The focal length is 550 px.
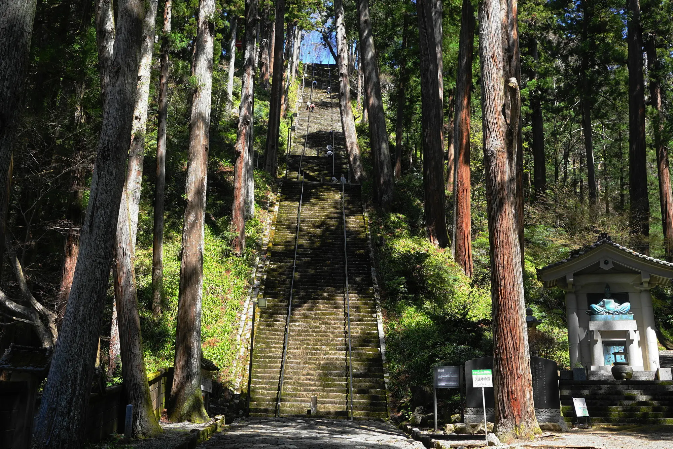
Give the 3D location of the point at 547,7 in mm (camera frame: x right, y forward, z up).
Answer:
(9845, 25578, 10119)

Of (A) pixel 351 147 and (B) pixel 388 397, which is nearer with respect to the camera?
(B) pixel 388 397

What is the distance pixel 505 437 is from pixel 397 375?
6.30 m

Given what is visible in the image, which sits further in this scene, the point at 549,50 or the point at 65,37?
the point at 549,50

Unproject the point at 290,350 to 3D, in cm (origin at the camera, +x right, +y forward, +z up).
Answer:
(-129, 1533, -353)

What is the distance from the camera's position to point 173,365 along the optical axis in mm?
14086

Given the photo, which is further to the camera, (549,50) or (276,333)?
(549,50)

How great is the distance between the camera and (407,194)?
2538cm

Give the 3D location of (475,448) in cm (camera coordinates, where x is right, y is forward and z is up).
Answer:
(194, 762, -311)

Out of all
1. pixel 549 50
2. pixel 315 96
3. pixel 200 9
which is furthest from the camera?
pixel 315 96

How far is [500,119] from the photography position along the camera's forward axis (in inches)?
371

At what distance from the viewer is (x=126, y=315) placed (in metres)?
8.94

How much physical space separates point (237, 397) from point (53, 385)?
784 cm

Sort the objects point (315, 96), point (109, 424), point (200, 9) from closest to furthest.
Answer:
point (109, 424) → point (200, 9) → point (315, 96)

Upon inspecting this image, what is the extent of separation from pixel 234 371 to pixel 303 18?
20912 millimetres

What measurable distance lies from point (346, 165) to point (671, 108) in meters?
16.0

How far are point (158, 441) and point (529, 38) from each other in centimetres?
2655

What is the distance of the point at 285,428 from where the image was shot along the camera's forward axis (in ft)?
34.7

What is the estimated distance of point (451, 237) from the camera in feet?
81.8

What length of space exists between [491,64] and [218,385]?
967cm

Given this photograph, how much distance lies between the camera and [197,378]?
10812mm

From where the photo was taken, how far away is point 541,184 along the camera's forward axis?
2672 cm

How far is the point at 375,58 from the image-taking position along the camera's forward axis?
84.8ft
